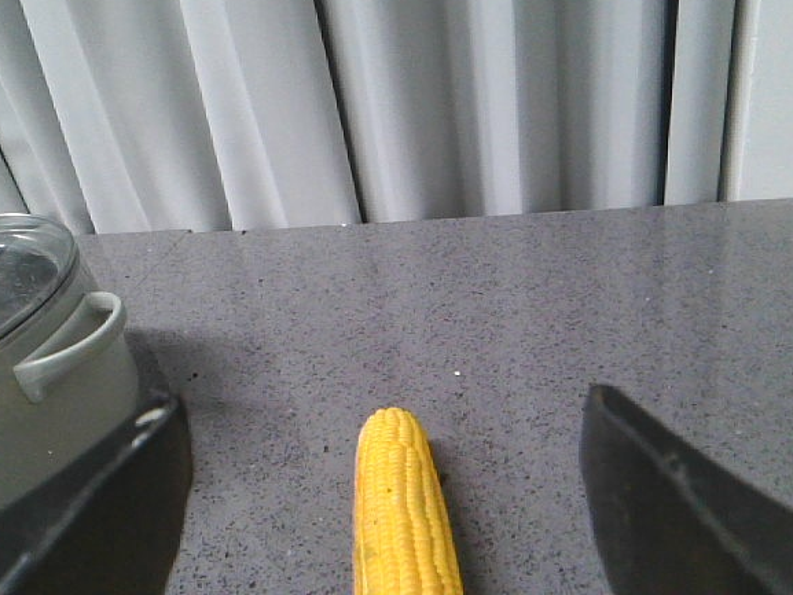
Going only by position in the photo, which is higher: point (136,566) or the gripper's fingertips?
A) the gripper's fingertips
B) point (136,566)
A)
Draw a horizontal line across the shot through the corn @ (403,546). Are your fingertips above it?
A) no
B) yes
B)
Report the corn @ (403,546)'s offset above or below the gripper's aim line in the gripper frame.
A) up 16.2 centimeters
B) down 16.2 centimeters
B)
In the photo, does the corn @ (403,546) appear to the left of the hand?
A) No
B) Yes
A)
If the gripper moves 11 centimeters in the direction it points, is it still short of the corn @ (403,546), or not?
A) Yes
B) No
A)
